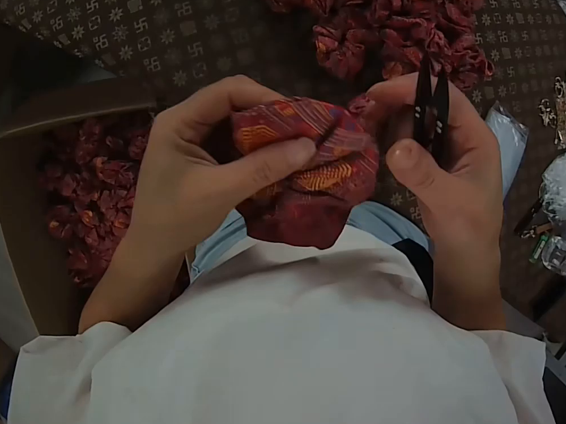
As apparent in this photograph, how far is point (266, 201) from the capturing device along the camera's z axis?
21.4 cm

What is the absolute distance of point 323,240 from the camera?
0.751 feet

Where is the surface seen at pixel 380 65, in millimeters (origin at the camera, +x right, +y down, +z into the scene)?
(145, -219, 473)

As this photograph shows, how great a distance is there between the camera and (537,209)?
57.9cm

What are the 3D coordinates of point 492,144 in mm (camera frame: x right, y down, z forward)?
(115, -37, 164)

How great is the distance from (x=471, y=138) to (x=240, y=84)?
0.127m

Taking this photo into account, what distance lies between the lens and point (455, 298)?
0.821ft

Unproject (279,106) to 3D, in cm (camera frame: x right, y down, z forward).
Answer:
(-0.2, -5.1, 16.2)

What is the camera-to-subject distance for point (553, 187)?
550 mm

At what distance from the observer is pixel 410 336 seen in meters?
0.181

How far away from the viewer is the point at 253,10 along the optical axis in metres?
0.436

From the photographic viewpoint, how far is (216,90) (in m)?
0.166

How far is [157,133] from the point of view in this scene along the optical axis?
0.172 meters

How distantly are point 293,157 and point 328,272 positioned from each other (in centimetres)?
9.5

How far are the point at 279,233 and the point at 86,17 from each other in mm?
458

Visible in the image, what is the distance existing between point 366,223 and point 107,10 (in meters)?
0.473
